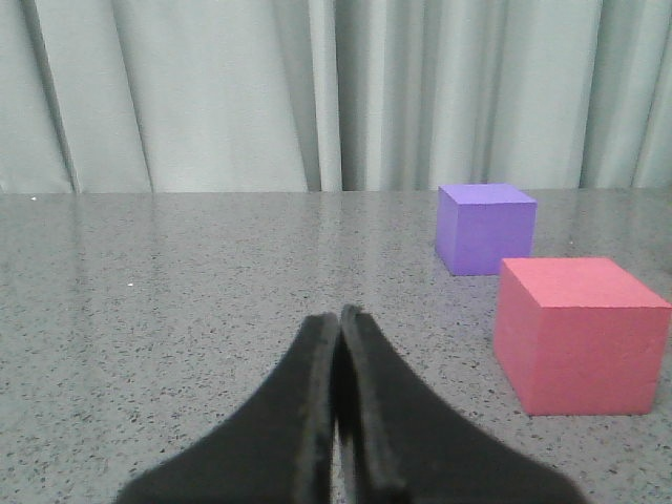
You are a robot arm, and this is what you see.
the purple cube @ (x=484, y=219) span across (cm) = 8
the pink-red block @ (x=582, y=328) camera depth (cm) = 24
